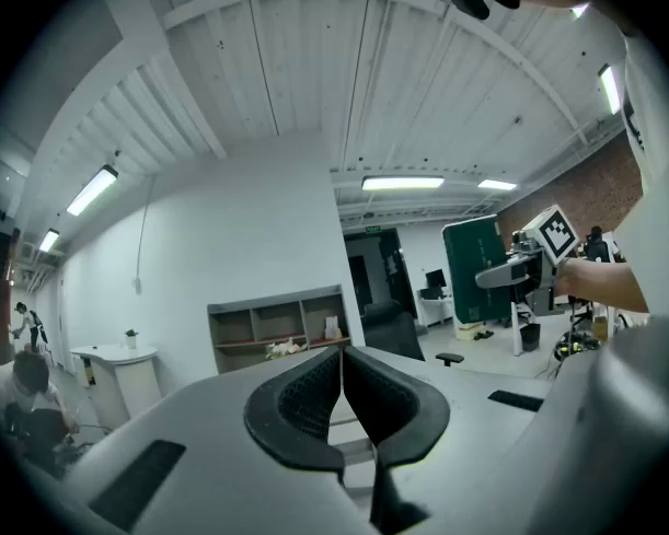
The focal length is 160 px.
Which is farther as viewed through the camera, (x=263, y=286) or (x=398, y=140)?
(x=398, y=140)

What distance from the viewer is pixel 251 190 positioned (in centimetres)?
123.2

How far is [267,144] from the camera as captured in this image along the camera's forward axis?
1340 mm

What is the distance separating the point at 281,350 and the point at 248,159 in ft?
5.407

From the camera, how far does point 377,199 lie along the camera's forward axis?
2.868 metres

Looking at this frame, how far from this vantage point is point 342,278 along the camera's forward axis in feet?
3.761

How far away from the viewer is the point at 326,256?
1168 millimetres

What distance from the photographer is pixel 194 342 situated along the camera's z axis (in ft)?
3.232

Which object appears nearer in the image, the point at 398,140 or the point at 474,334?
the point at 398,140

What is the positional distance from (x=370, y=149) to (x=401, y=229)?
8.560ft

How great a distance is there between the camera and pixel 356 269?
3998 mm

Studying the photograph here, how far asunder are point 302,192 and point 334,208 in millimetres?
298

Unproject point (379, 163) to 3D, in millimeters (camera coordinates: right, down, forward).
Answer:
(636, -1482, 2078)

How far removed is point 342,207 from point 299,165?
1654mm

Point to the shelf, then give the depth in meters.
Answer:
[275, 315], 1.066 meters

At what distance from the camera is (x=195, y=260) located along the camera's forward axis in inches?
43.27

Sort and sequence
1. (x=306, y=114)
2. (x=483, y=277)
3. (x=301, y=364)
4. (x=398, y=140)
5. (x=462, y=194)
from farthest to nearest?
(x=462, y=194) > (x=398, y=140) > (x=306, y=114) > (x=483, y=277) > (x=301, y=364)

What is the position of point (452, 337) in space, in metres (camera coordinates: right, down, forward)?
(2.322, 1.389, 2.708)
